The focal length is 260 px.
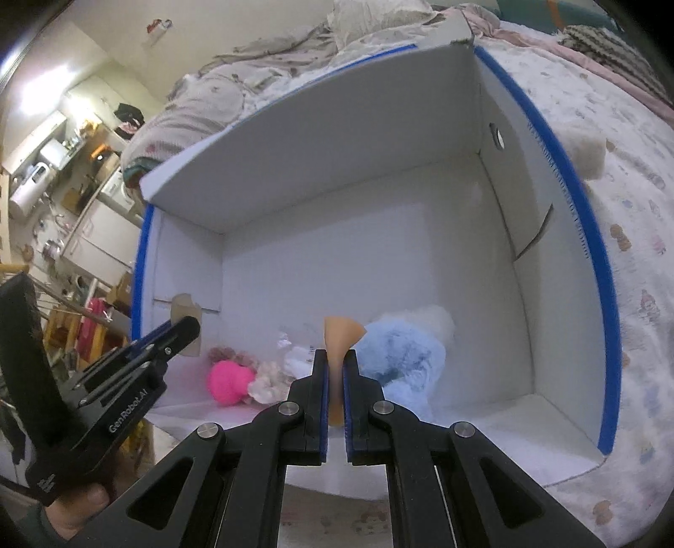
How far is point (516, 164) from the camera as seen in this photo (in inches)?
4.74

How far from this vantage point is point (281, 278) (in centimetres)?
26.3

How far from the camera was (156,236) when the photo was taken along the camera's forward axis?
228mm

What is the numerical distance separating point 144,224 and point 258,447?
26.7 centimetres

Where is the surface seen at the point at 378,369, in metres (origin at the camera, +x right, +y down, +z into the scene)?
(0.028, 0.049, 0.157)

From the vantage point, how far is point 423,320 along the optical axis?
0.159 metres

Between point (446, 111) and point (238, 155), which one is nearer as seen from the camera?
point (446, 111)

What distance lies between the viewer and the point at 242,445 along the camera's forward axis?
0.066 meters

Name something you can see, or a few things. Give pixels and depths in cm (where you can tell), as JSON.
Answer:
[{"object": "bedspread", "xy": [632, 261]}, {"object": "pale fluffy toy", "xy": [270, 380], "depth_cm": 21.5}, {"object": "light blue plush", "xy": [405, 358], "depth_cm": 15.1}, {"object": "pink plush ball", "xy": [228, 382], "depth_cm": 22.5}]

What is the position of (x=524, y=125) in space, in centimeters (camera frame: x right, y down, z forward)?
(9.3, -8.2, 8.1)

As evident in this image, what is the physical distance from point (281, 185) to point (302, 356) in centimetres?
16.6

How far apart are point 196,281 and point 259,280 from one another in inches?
3.17

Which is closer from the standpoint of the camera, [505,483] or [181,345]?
[505,483]

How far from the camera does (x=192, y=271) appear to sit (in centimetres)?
27.1

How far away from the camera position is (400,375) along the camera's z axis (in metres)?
0.150

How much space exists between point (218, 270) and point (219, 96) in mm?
737

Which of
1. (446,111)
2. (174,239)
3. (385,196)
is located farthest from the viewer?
(174,239)

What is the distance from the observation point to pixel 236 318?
0.284 m
